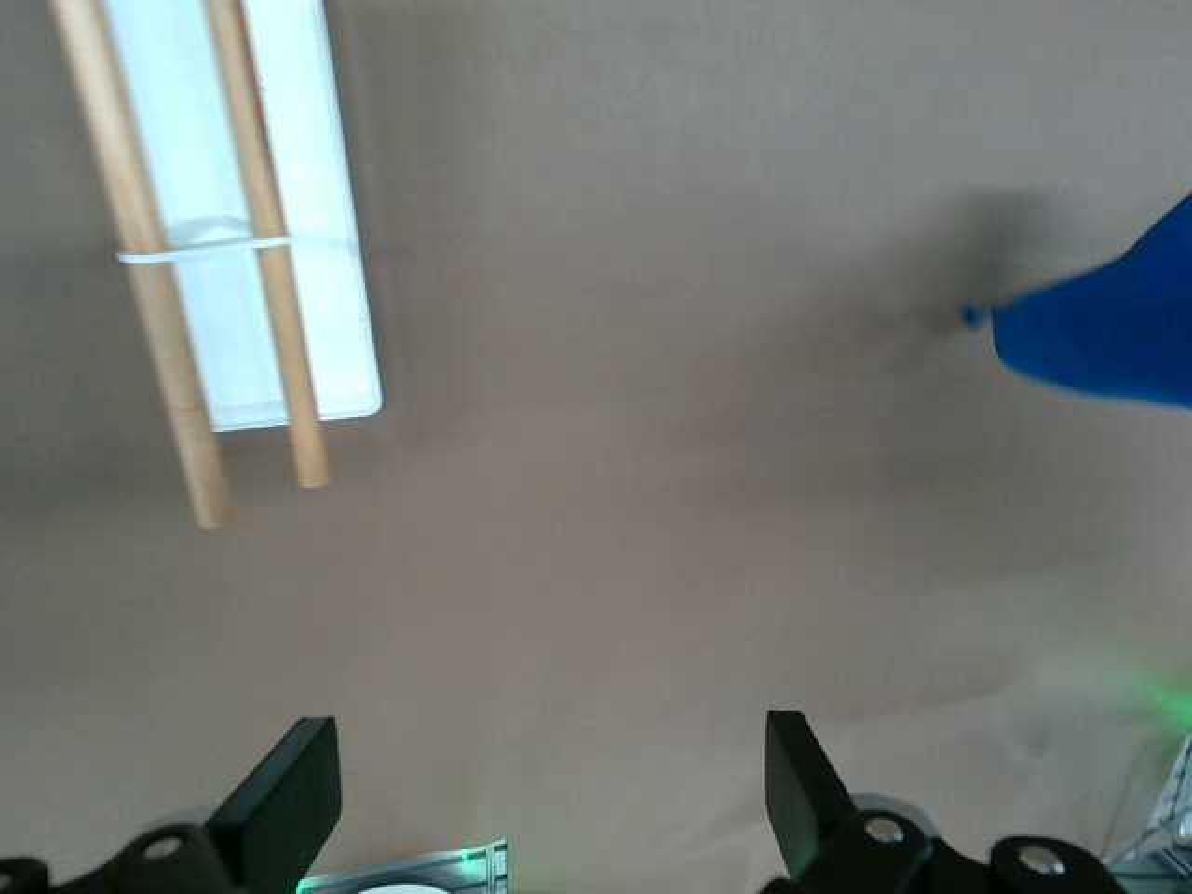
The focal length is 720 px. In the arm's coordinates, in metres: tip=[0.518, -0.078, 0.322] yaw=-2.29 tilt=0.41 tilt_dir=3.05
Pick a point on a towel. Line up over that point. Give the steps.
Towel: at (1109, 336)
Where the gripper would land: (452, 351)
Error right in the picture ~ 0.356 m
Error up in the picture ~ 0.015 m
Picture right, in the arm's axes = (cos(yaw), sin(yaw)) = (cos(-2.29), sin(-2.29)) = (-0.659, -0.752)
Picture up, in the arm's axes = (-sin(yaw), cos(yaw)) = (0.752, -0.659)
Move = error right * picture right + error up * picture up = 0.356 * (-0.659, -0.752) + 0.015 * (0.752, -0.659) = (-0.223, -0.278) m
Goal = tip + move = (0.518, -0.078) + (-0.223, -0.278) = (0.295, -0.356) m
Distance to move = sqrt((-0.223)**2 + (-0.278)**2) = 0.356 m
Lined up before moving (within 0.02 m)? 0.356 >= 0.02, so no
